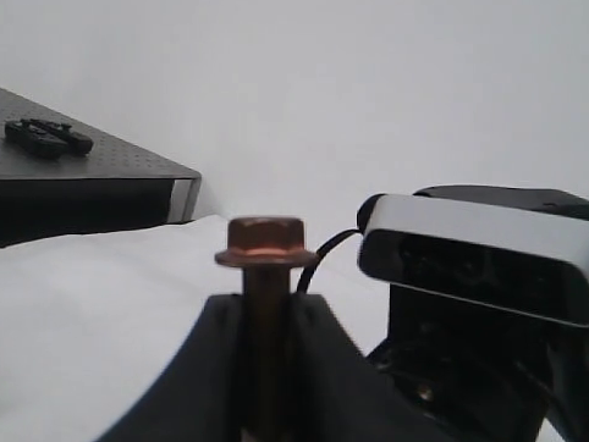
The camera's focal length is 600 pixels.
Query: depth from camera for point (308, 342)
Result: The depth of point (308, 342) is 9.6 cm.
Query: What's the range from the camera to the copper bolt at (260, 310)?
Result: The camera sees the copper bolt at (260, 310) at a depth of 11.2 cm.
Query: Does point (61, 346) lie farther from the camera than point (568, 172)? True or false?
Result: false
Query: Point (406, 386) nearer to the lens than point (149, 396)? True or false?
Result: false
